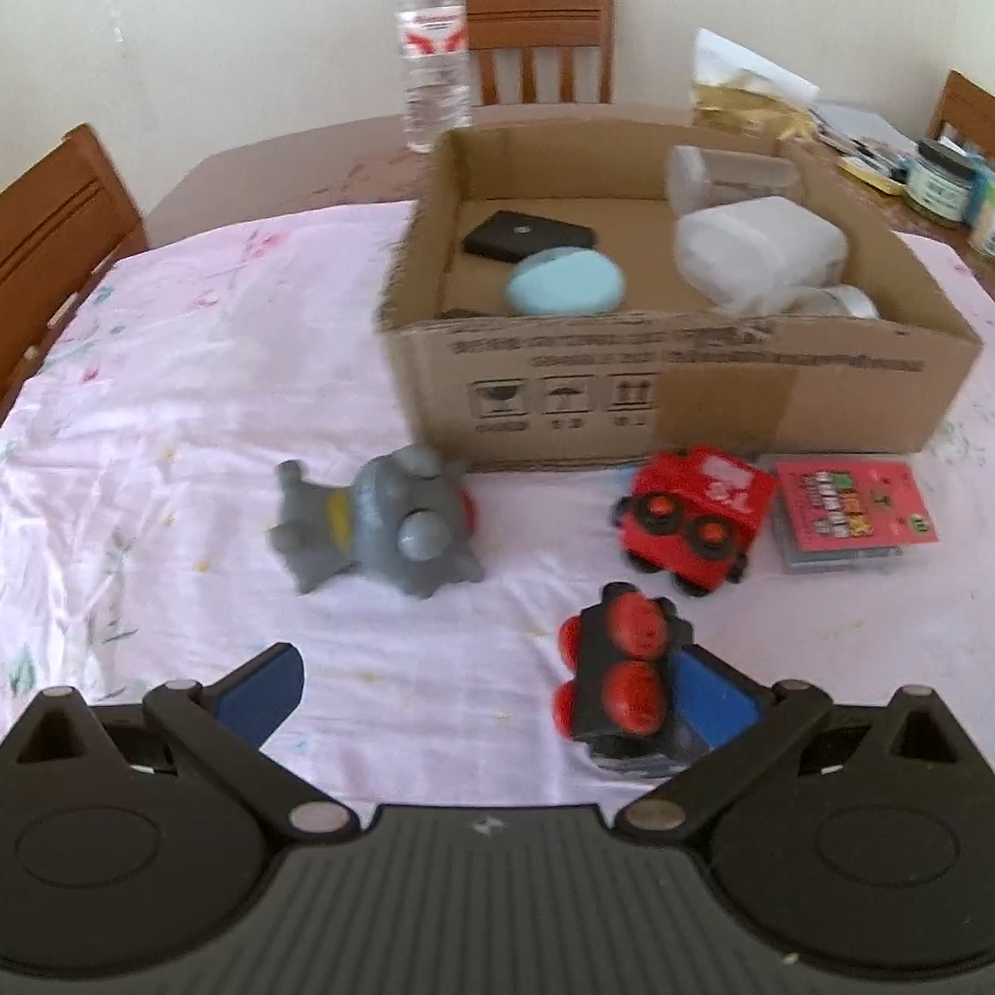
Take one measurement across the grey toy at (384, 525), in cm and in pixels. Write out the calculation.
Physical size: about 7.2 cm
Edge pixels: (270, 540), (473, 514)
Apparent size = sqrt((473 - 270)^2 + (540 - 514)^2) = 205 px
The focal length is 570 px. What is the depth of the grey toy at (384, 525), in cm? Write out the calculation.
Depth = focal length * physical size / apparent size = 570 * 7.2 / 205 = 20.0 cm
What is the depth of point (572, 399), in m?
0.20
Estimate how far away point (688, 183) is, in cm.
30.4
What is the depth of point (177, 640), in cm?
20.3
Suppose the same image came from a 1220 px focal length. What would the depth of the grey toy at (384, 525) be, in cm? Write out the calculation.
Depth = focal length * physical size / apparent size = 1220 * 7.2 / 205 = 42.8 cm
